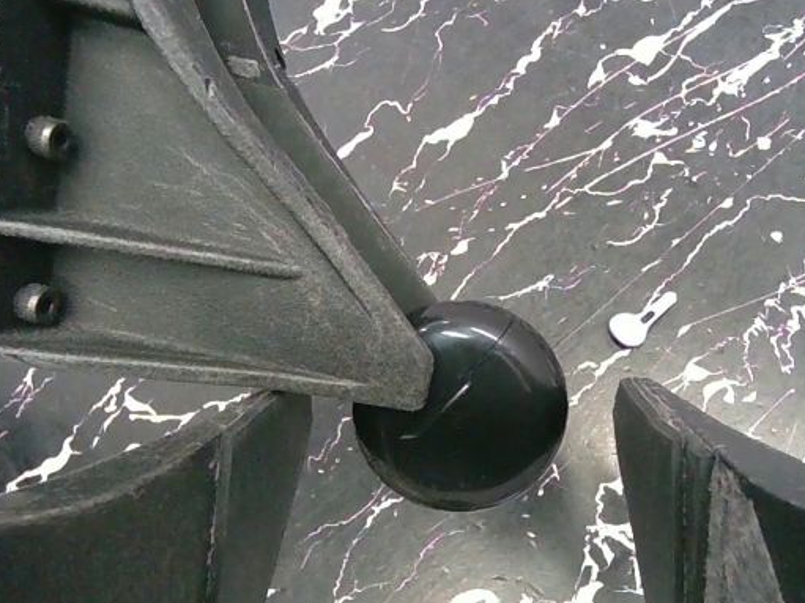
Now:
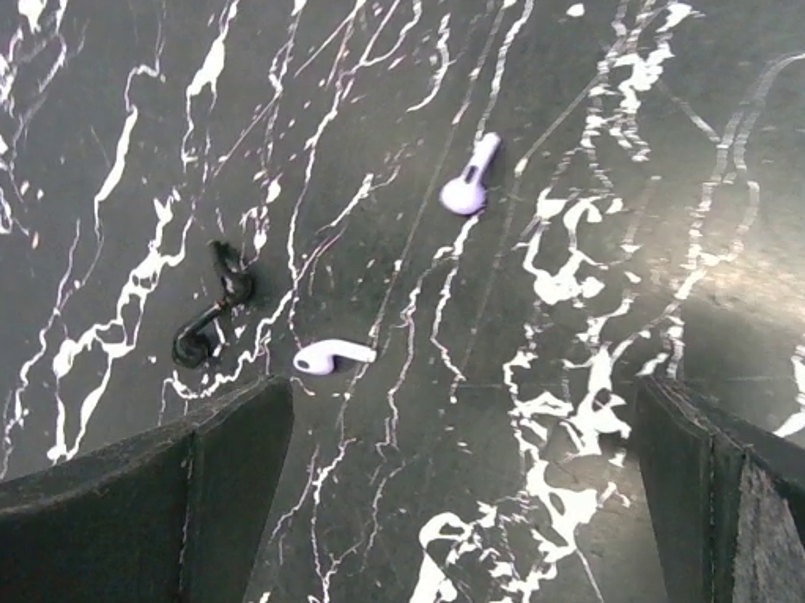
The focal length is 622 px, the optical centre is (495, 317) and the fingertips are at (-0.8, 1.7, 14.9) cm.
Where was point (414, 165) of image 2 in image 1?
[593, 286]
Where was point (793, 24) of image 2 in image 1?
out of view
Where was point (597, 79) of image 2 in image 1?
[774, 294]
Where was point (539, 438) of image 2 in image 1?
[604, 560]
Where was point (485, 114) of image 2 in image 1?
[671, 276]
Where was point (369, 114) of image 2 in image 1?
[573, 229]
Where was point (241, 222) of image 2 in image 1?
[419, 258]
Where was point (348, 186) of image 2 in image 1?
[528, 275]
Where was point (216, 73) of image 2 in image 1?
[457, 137]
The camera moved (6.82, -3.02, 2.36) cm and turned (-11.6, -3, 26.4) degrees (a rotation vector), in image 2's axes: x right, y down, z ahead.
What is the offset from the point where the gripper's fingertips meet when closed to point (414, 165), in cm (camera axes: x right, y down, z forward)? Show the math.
In image 1: (593, 286)
Lens distortion: small
With the camera's turn undone = (593, 286) rotated by (11.6, 3, -26.4) degrees = (575, 110)
Shift in x = 575 − 414 = 161 px
Pixels from centre = 575 − 495 = 80 px
Depth = (focal length × move right − pixels from centre × move ahead) ÷ shift = (622 × 6.82 − 80 × 2.36) ÷ 161 = (4242.04 − 188.8) ÷ 161 = 4053.24 ÷ 161 = 25.2 cm
Right of the camera = (x − centre x) × depth ÷ focal length = (414 − 495) × 25.2 ÷ 622 = -3.3 cm
Down from the camera = (y − centre y) × depth ÷ focal length = (165 − 317) × 25.2 ÷ 622 = -6.2 cm
From the fingertips = (right, down, depth) − fingertips = (-3.3, -6.2, 25.2) − (-0.8, 1.7, 14.9) = (-2.5, -7.9, 10.3) cm
Between the fingers? no
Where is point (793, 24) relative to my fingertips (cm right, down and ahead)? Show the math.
In image 1: out of view, so can't triangulate
Estimated depth ≈ 20.8 cm
Right of the camera ≈ 10.1 cm
Down from the camera ≈ -9.9 cm
From the fingertips = (right, down, depth) − fingertips = (10.1, -9.9, 20.8) − (-0.8, 1.7, 14.9) = (10.9, -11.6, 5.9) cm
Between the fingers? no
